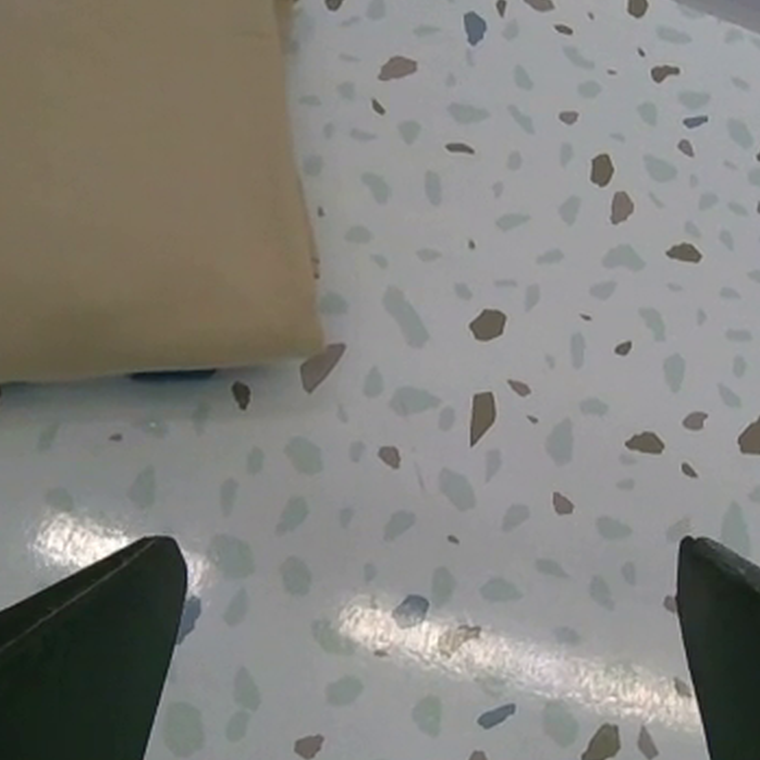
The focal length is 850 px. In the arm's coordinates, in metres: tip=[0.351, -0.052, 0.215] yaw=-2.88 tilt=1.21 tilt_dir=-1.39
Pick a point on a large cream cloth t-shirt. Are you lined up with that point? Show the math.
Large cream cloth t-shirt: pixel (31, 179)
Where the gripper would land if lowered straight down: (337, 655)
Offset right in the image ~ -0.124 m
Offset up in the image ~ 0.160 m
Image right, in the arm's axes = (cos(yaw), sin(yaw)) = (cos(-2.88), sin(-2.88)) = (-0.966, -0.259)
Image up, in the arm's axes = (-sin(yaw), cos(yaw)) = (0.259, -0.966)
Move = offset right * image right + offset up * image up = -0.124 * (-0.966, -0.259) + 0.160 * (0.259, -0.966) = (0.161, -0.122) m
Target = tip + move = (0.351, -0.052) + (0.161, -0.122) = (0.512, -0.174) m
Length of the move = sqrt(0.161**2 + (-0.122)**2) = 0.202 m
Lined up (within 0.02 m)? 0.202 >= 0.02, so no
